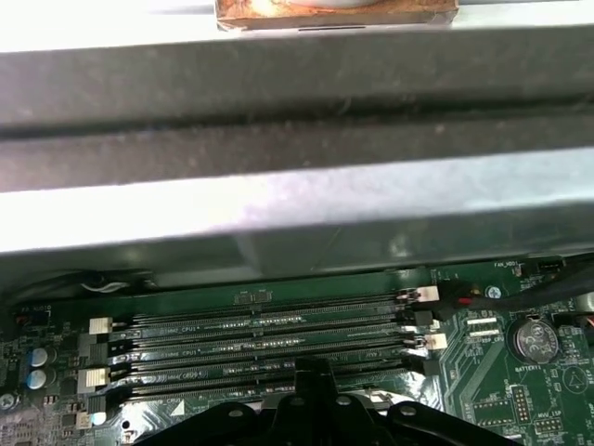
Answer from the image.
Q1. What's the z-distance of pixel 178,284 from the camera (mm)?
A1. About 174 millimetres.

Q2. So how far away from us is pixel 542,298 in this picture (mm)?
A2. About 124 millimetres.

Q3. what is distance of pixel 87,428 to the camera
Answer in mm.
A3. About 158 millimetres.

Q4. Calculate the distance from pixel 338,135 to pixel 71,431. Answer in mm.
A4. About 187 millimetres.

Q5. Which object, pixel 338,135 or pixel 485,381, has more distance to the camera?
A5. Pixel 485,381.

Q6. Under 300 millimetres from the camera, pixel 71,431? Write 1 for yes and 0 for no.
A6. 1

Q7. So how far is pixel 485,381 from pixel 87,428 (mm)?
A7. About 182 millimetres.

